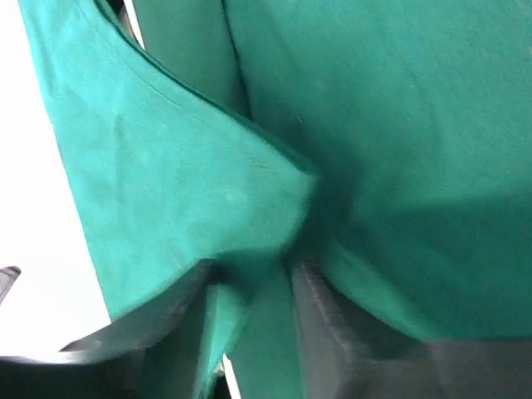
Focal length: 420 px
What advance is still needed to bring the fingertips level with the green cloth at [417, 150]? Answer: The gripper's remaining advance to be level with the green cloth at [417, 150] is 0.010 meters.
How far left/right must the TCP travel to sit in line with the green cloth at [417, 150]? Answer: The lateral offset of the green cloth at [417, 150] from the gripper fingertips is 0.048 meters right.
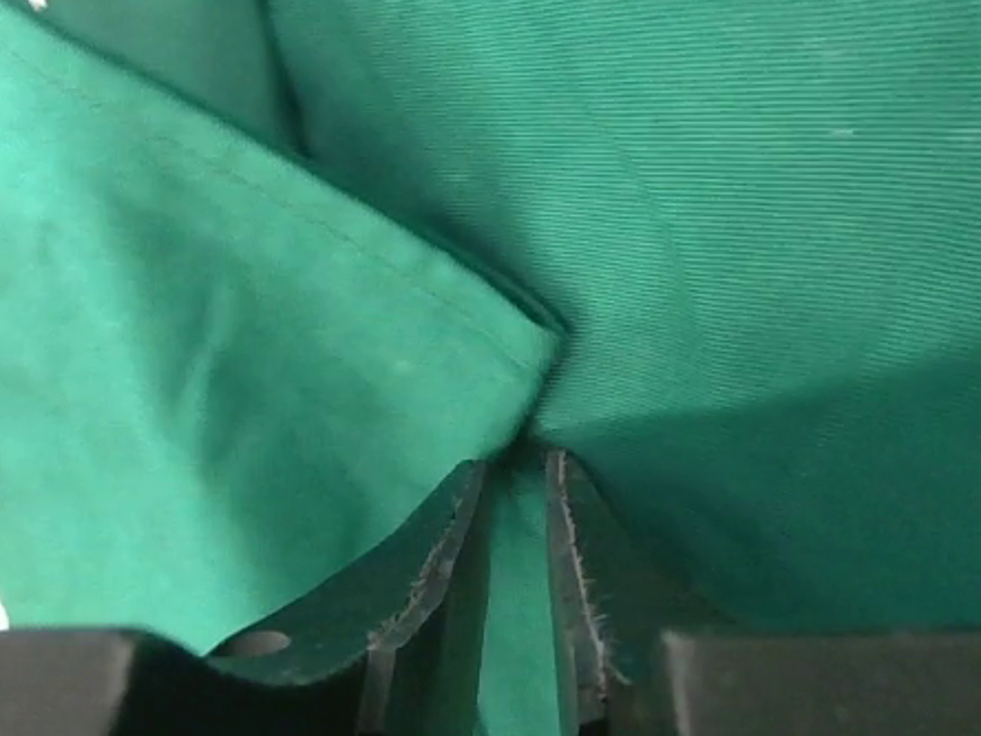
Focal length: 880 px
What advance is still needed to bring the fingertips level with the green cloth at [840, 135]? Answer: The gripper's remaining advance to be level with the green cloth at [840, 135] is 0.011 meters.
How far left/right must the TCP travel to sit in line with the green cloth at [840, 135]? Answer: The lateral offset of the green cloth at [840, 135] from the gripper fingertips is 0.041 meters right.
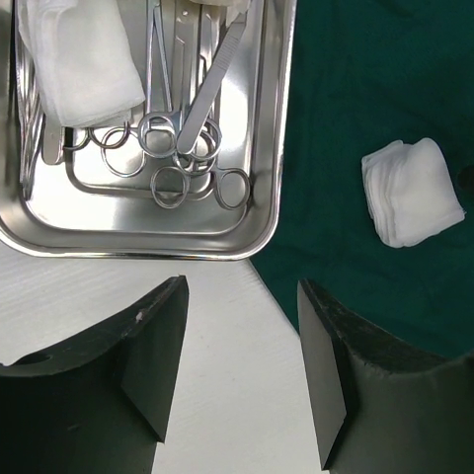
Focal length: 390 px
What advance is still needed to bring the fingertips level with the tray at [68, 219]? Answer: The gripper's remaining advance to be level with the tray is 0.085 meters.
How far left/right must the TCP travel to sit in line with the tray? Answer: The lateral offset of the tray from the gripper fingertips is 0.114 meters left.
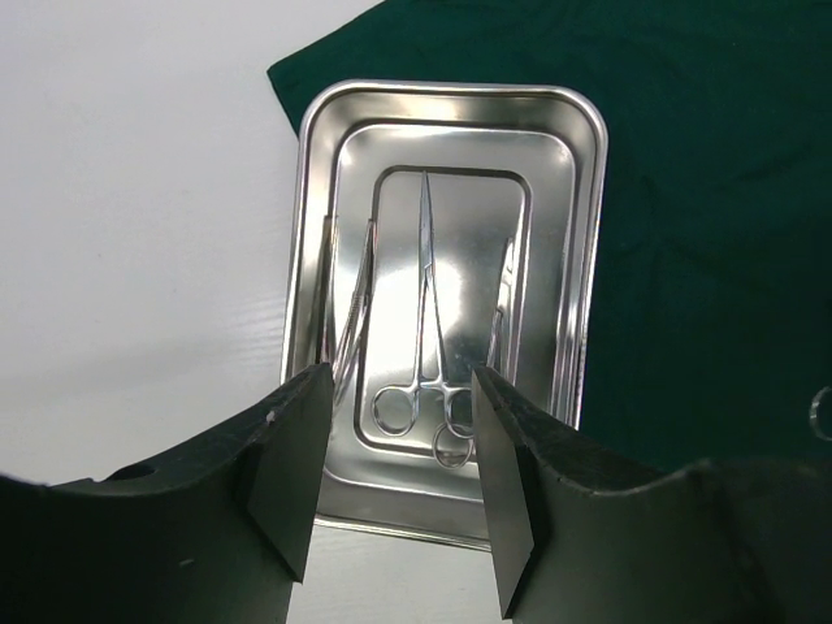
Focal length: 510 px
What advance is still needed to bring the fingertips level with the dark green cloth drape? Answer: The gripper's remaining advance to be level with the dark green cloth drape is 0.081 meters.
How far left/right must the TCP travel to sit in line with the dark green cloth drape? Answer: The lateral offset of the dark green cloth drape from the gripper fingertips is 0.171 meters right.
